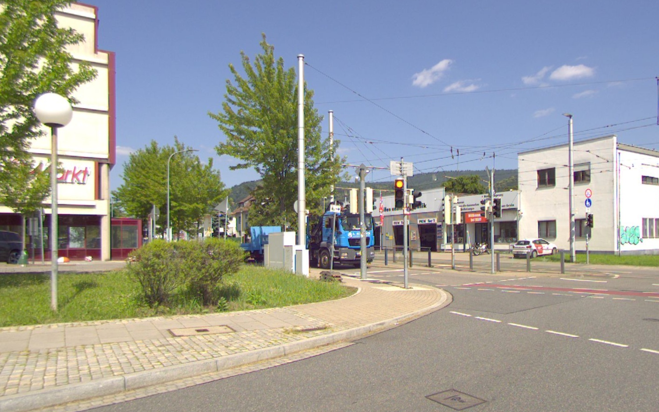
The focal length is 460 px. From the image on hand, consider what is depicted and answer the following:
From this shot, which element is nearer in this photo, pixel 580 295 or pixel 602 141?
pixel 580 295

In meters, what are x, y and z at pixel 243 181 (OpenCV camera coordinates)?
(-4.92, -1.34, 26.33)

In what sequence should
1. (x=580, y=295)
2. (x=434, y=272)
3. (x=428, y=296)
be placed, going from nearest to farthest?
(x=428, y=296) < (x=580, y=295) < (x=434, y=272)

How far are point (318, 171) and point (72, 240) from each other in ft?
74.3

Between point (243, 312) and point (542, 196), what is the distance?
37.5 m

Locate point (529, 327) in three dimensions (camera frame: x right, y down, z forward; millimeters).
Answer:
(3310, 1928, 7504)

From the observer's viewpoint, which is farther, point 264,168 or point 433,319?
point 264,168

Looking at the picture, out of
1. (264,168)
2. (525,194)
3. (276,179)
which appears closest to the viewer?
(276,179)

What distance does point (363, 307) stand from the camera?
8.72 m

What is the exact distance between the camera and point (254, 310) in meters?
8.14

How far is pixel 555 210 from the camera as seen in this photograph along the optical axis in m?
38.5

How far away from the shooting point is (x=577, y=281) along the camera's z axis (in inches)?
610

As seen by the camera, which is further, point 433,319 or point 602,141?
point 602,141

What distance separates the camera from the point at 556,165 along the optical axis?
3865 cm

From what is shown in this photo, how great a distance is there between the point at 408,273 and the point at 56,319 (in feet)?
44.5

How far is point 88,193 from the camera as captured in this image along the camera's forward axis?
3448 centimetres

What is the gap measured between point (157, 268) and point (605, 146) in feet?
121

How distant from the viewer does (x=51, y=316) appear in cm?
722

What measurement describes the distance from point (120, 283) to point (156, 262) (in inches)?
50.4

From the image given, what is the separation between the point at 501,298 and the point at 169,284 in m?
7.46

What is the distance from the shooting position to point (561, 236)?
3795 cm

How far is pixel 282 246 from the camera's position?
56.4 feet

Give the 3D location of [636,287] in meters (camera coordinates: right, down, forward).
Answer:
(9.45, 2.42, 14.12)
